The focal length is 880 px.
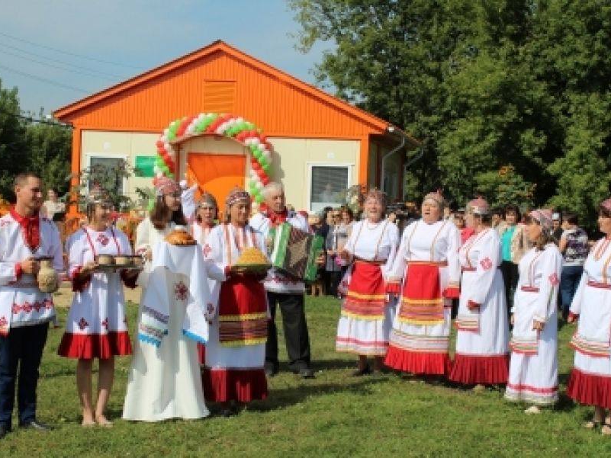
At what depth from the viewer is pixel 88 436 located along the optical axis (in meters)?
6.38

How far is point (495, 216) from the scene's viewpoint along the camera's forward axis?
14005 millimetres

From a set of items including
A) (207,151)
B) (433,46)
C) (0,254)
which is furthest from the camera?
(433,46)

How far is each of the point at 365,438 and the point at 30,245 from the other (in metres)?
2.82

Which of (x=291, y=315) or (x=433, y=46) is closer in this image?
(x=291, y=315)

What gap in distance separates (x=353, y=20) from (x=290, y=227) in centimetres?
2728

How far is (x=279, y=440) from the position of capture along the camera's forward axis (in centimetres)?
644

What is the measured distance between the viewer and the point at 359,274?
29.8ft

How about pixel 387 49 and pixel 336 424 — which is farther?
pixel 387 49

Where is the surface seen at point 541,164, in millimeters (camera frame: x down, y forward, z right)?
(-1992, 26849, 7262)

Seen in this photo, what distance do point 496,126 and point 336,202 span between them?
314 inches

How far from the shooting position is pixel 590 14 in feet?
84.5

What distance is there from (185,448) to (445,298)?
3.38m

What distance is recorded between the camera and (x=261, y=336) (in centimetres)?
725

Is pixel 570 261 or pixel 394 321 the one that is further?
pixel 570 261

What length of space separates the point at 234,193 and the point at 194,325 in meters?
1.29

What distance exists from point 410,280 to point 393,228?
0.58m

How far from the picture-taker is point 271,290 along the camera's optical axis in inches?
342

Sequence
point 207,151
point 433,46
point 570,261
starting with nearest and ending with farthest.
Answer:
1. point 570,261
2. point 207,151
3. point 433,46

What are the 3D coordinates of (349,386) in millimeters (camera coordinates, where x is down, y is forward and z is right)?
(1515, 8416, 424)

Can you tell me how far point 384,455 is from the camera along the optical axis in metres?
6.16

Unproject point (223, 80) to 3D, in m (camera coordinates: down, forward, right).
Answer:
(-3.55, 20.99, -1.95)

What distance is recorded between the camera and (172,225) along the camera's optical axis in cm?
698
